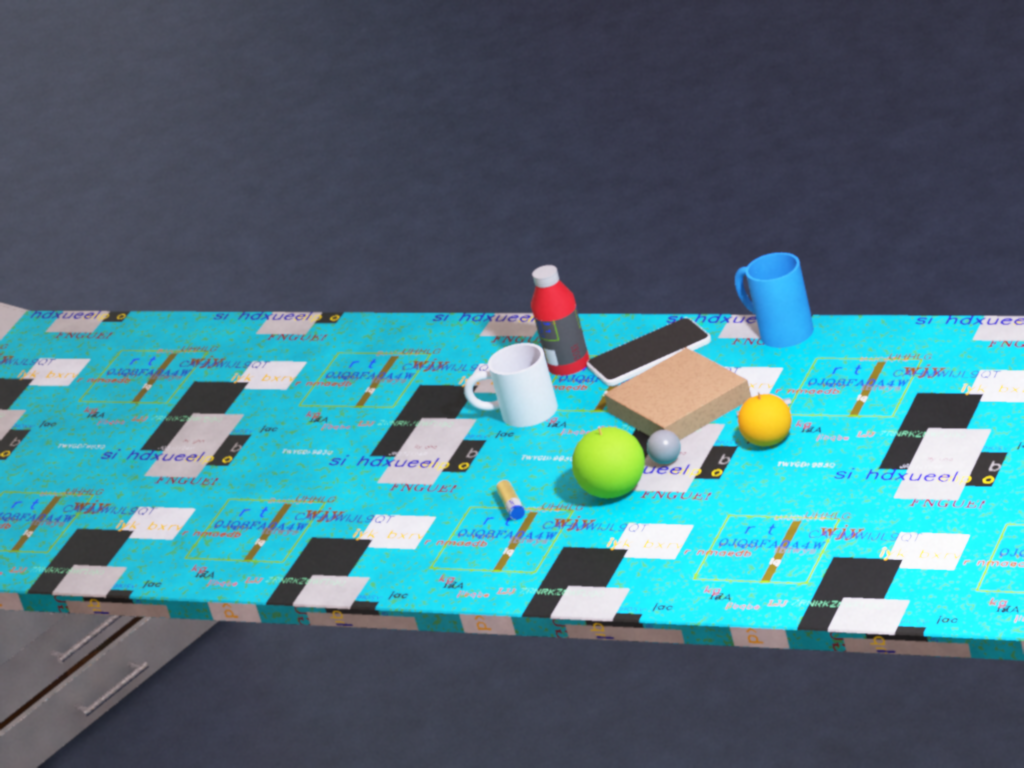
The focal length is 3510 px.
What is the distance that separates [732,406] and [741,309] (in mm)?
1977

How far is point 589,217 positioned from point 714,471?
8.264ft

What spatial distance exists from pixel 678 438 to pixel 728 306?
6.811ft

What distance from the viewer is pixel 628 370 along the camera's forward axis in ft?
13.990

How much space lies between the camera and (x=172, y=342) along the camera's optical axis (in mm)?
4612

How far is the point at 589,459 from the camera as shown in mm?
4004

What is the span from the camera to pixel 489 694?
530.9 centimetres

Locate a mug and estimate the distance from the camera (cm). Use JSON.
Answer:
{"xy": [777, 299], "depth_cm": 420.6}

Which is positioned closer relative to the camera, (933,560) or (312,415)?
(933,560)

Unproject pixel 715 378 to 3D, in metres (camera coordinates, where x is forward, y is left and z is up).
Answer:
(4.162, -0.241, 0.007)

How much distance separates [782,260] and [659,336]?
18.5cm

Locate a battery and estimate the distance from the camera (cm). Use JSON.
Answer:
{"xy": [510, 500], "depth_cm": 405.8}

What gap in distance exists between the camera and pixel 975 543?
3.801 m

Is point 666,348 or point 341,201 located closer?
point 666,348

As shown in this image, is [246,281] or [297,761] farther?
[246,281]

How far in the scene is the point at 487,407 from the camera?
4.243m

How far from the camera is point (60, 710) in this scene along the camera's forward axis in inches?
213.46

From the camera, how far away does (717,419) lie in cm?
413.8

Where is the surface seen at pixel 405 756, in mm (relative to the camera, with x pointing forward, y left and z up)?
(5224, 158, -554)
